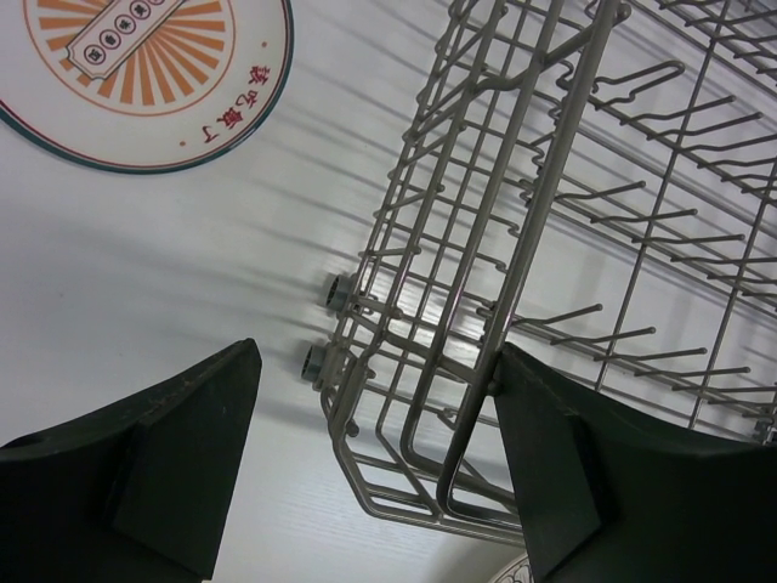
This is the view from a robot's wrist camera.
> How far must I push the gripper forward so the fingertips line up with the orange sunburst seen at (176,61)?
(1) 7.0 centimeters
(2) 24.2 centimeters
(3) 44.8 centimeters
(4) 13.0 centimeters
2
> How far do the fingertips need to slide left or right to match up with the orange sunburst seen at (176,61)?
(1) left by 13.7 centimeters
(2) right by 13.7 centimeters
1
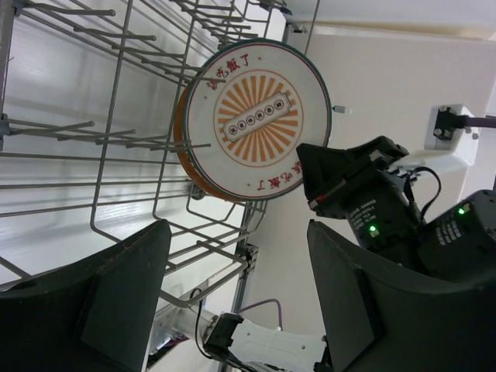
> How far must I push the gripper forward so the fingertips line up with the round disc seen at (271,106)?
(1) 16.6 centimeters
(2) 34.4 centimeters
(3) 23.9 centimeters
3
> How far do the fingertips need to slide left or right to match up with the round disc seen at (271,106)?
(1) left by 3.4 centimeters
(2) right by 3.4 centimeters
2
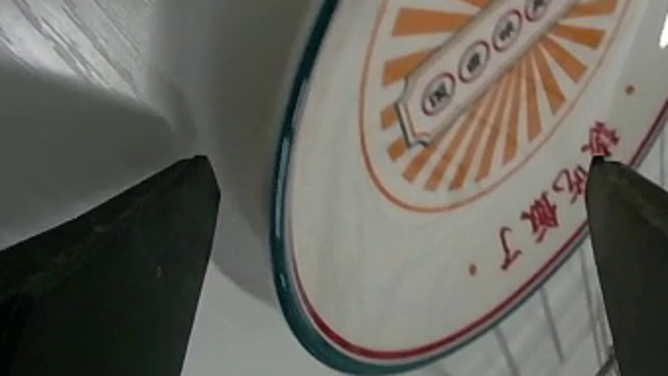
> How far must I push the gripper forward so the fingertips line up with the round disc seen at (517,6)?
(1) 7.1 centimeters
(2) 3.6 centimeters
1
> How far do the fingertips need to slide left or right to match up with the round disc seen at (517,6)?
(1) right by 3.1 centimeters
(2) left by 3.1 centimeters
1
